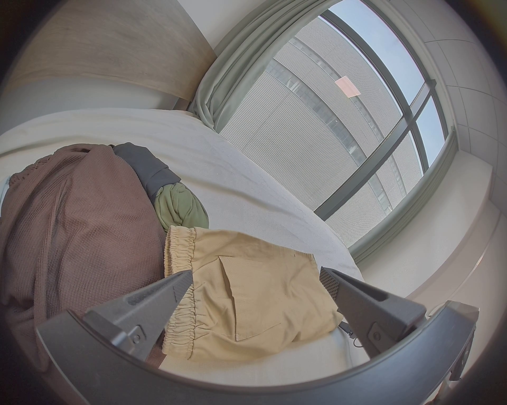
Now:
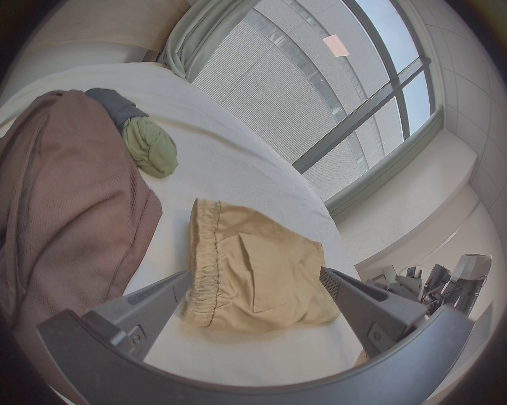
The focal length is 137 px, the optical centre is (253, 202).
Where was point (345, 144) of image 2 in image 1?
[367, 185]
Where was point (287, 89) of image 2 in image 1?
[308, 137]
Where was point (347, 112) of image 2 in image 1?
[366, 154]
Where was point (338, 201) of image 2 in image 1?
[363, 246]
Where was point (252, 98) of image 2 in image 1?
[274, 147]
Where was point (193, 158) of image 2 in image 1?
[224, 224]
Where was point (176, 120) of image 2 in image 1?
[206, 179]
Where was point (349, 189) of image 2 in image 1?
[374, 231]
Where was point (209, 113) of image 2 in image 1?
[236, 167]
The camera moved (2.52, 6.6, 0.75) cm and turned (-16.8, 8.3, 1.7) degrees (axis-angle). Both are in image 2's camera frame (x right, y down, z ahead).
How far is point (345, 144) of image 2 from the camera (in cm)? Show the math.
Same point in image 1: (367, 185)
Lens distortion: too large to triangulate
Estimated depth ≈ 123.2 cm
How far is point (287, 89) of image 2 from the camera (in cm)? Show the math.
Same point in image 1: (308, 137)
Lens distortion: too large to triangulate
Estimated depth ≈ 92.8 cm
